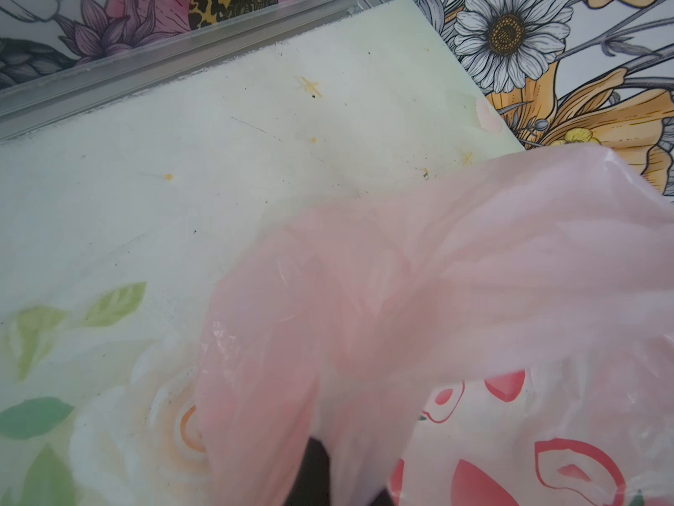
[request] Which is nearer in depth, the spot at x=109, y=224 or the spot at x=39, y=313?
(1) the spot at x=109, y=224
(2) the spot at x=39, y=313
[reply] 2
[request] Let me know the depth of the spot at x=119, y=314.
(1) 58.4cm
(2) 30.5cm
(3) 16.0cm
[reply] 3
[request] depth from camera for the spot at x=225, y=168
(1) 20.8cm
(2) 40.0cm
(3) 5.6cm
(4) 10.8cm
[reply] 1
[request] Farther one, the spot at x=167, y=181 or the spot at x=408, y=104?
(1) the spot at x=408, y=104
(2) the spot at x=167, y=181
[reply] 1
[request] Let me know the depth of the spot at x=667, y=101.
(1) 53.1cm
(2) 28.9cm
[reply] 2
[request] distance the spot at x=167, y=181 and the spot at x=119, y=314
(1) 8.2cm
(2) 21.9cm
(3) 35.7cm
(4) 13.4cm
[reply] 1
